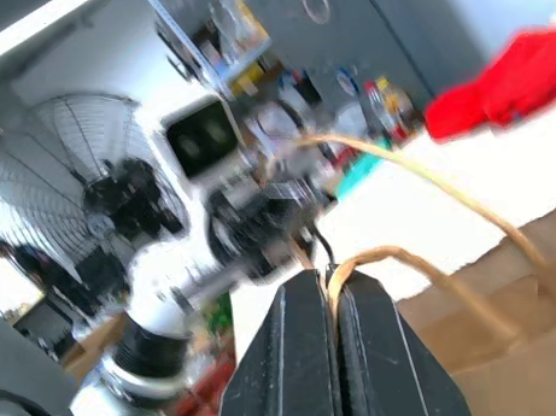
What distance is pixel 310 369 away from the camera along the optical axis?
0.063 m

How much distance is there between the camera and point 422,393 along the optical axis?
0.200 feet

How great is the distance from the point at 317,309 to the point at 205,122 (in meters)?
0.201

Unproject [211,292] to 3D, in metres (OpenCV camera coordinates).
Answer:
(-0.043, 0.055, 0.312)

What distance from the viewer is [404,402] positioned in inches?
2.33

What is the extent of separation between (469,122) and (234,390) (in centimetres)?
75.2

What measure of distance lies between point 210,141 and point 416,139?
691 mm

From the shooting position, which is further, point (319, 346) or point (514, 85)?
point (514, 85)

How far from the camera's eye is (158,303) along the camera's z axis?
12.33 inches

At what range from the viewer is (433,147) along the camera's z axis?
787 mm

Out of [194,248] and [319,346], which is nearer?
[319,346]

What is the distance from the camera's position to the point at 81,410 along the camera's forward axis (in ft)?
1.068

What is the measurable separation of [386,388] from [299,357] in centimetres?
1.2

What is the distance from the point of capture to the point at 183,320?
1.051 ft

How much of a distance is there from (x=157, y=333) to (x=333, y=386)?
10.95 inches

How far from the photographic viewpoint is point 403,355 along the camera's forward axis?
67 millimetres

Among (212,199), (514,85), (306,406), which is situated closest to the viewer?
(306,406)

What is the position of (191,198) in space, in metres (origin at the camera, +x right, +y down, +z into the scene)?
(-0.047, -0.005, 0.264)

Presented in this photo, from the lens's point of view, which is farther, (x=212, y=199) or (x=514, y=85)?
(x=514, y=85)

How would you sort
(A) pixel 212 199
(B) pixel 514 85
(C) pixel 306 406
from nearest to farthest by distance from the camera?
1. (C) pixel 306 406
2. (A) pixel 212 199
3. (B) pixel 514 85

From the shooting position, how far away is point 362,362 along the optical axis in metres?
0.065

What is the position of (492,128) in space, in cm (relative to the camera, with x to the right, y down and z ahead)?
(30.8, -11.5, 68.4)

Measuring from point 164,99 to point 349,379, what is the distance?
0.220m
